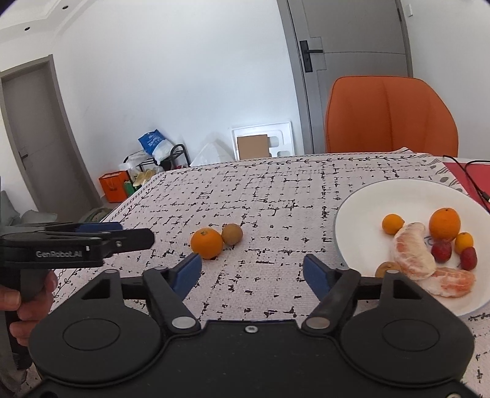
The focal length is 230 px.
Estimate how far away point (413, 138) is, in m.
0.594
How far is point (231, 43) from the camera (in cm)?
137.6
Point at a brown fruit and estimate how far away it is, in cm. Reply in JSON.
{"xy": [232, 234], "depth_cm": 27.7}
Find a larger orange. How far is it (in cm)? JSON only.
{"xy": [206, 242], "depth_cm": 25.9}
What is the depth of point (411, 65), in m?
1.096
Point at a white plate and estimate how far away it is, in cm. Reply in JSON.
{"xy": [363, 245], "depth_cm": 21.9}
